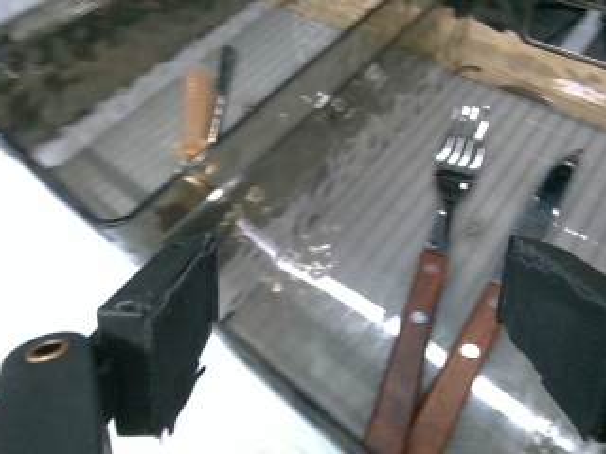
**Question:** How far apart, point to point, are the wooden-handled fork @ (428, 284) and pixel (472, 333), in cm? A rough figure will do. Reply in plain English.
**Answer:** My estimate is 3 cm.

**Question:** How far apart, point to point, are pixel (27, 318) and pixel (61, 231), in cm? A rough figure will do. Reply in plain English.
**Answer:** My estimate is 6 cm.

**Question:** How far apart, point to point, are pixel (489, 237) and pixel (561, 176), in cm? A rough figure will do. Reply in plain English.
**Answer:** My estimate is 6 cm.

**Question:** How far apart, point to point, are pixel (517, 152) and pixel (271, 97), in cm? A rough figure will do. Reply in plain English.
**Answer:** My estimate is 16 cm.

**Question:** How far away does pixel (61, 231) sit from the point where this was shot, in cm? A rough figure will do. Reply in plain English.
**Answer:** That's 25 cm.

**Question:** In this picture, how far from the camera is the wooden-handled fork @ (428, 284), in cm? A rough figure will do. Reply in plain English.
**Answer:** The wooden-handled fork @ (428, 284) sits about 19 cm away.

**Question:** Farther one, pixel (489, 237) or pixel (271, 97)? Reply in plain English.
**Answer:** That would be pixel (489, 237).

